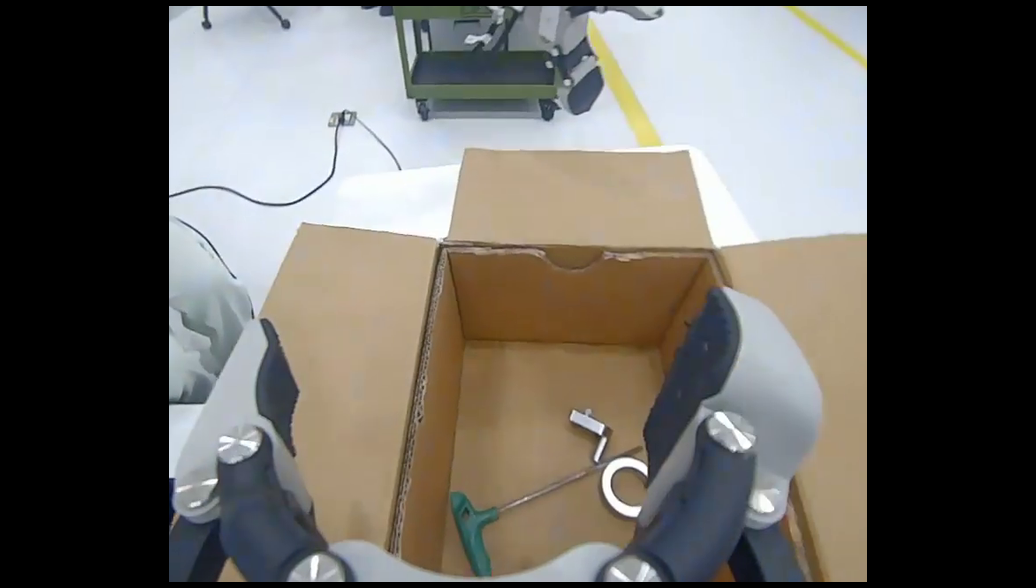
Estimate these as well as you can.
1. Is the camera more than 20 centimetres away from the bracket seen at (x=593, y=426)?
Yes.
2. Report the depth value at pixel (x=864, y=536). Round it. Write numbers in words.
Twenty-one centimetres.
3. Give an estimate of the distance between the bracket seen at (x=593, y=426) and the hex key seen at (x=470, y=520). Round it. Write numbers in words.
Fourteen centimetres.
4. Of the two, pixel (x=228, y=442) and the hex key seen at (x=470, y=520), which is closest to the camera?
Pixel (x=228, y=442).
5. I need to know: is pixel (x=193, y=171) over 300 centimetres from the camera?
No.
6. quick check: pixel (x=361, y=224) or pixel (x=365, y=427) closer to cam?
Pixel (x=365, y=427).
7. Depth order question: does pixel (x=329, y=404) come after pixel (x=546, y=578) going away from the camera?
Yes.
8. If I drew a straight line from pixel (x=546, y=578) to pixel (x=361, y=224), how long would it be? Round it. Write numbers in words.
Sixty-one centimetres.
